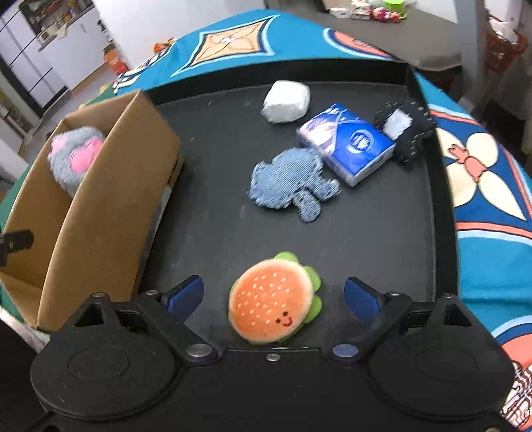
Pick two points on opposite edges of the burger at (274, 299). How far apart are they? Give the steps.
Physical size ≈ 5.0 cm
Endpoints: (249, 267), (298, 330)
Apparent size = √((298 − 249)² + (330 − 267)²) = 80 px
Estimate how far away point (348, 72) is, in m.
0.240
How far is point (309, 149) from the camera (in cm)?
20.8
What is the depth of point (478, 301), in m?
0.136
